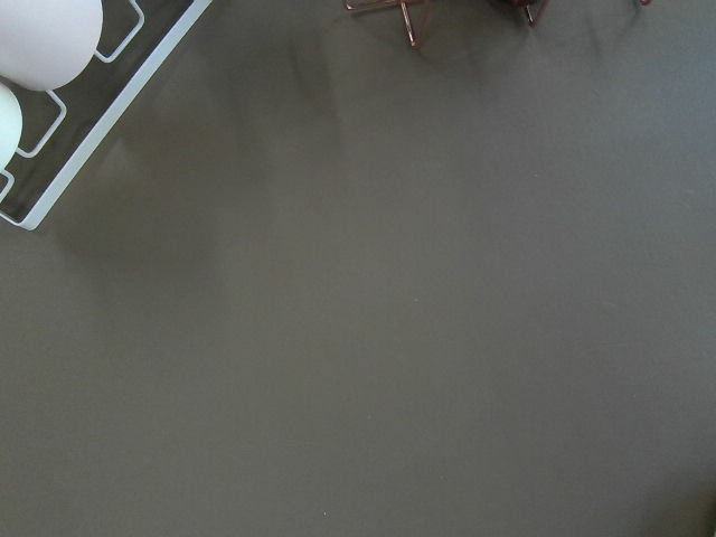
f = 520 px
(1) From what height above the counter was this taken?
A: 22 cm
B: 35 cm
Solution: B
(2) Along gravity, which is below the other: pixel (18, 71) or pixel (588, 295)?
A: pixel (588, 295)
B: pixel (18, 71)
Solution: A
